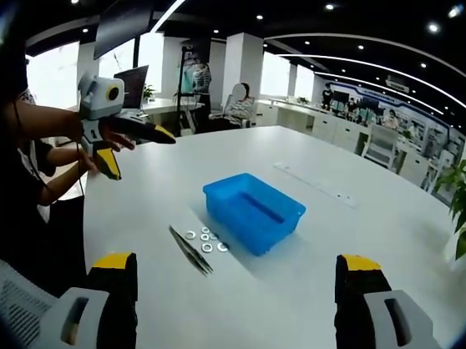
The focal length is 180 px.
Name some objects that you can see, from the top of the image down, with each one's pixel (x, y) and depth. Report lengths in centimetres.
1. black computer monitor: [134, 79]; 67.7 cm
2. green potted plant: [148, 93]; 253.7 cm
3. white cabinet: [266, 114]; 330.9 cm
4. white cabinet: [324, 127]; 240.4 cm
5. white cabinet: [346, 134]; 215.4 cm
6. white mesh chair: [380, 148]; 180.3 cm
7. blue plastic bin: [259, 215]; 35.4 cm
8. metal tweezers: [193, 255]; 25.4 cm

